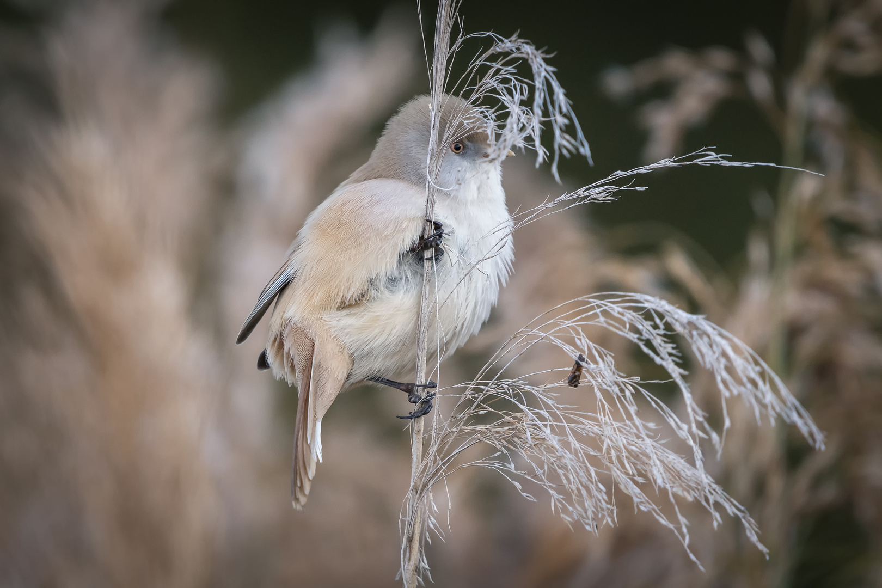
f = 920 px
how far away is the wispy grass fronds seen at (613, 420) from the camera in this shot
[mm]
Approximately 229 mm.

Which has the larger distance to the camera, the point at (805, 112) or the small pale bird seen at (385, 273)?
The point at (805, 112).

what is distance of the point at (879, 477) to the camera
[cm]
Approximately 37.0 cm.

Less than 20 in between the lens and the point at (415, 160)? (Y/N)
Y.

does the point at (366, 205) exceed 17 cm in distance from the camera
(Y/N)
Y.

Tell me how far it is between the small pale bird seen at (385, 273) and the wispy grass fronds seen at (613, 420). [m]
Approximately 0.079 m.

